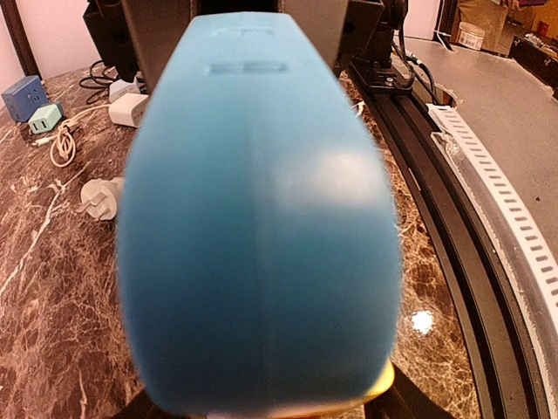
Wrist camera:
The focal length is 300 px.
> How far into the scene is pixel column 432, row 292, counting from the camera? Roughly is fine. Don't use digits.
Seventeen centimetres.
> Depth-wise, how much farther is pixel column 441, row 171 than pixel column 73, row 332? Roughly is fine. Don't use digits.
Nine centimetres.
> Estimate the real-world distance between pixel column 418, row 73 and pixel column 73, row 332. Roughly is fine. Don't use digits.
Fifty-two centimetres.
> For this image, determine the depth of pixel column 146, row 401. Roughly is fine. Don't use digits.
Six centimetres.
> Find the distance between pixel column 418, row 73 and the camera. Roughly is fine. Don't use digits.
Thirty-nine centimetres.
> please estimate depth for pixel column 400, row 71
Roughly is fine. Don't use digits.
Thirty-nine centimetres.
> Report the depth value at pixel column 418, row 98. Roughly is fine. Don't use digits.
Thirty-five centimetres.
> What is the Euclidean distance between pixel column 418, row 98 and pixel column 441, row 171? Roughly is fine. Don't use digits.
Fifteen centimetres.
